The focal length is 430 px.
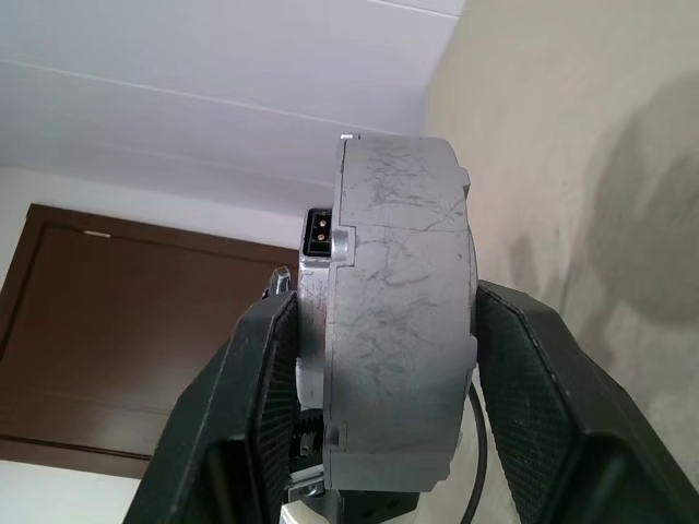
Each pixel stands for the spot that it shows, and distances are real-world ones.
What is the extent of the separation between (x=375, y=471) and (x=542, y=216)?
0.252 meters

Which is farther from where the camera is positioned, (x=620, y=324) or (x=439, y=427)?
(x=620, y=324)

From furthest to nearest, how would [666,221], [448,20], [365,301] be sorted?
1. [448,20]
2. [666,221]
3. [365,301]

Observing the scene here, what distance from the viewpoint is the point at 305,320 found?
0.093 metres

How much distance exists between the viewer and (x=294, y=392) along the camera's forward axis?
0.089 m

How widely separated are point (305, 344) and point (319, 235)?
2.6cm

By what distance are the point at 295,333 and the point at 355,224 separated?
26 millimetres

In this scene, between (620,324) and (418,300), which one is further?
(620,324)

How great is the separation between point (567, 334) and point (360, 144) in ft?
0.216

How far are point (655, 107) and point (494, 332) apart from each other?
188 millimetres

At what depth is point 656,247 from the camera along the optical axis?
190mm

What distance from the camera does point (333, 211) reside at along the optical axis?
9.3 cm

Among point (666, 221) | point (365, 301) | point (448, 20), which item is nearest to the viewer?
point (365, 301)

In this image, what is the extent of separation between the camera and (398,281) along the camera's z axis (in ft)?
0.281

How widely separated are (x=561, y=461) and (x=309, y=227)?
7.0 centimetres

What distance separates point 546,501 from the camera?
0.065 m

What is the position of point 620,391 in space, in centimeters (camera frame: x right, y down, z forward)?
(4.2, 2.0, 6.4)

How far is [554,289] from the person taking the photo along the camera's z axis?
10.54 inches

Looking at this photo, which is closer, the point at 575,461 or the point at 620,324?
the point at 575,461

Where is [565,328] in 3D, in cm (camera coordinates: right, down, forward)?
(3.8, 1.1, 7.4)

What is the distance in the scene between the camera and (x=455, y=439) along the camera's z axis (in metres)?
0.090

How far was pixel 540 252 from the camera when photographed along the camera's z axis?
29.2 centimetres

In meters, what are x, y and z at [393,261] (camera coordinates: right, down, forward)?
(0.010, 0.000, 0.087)
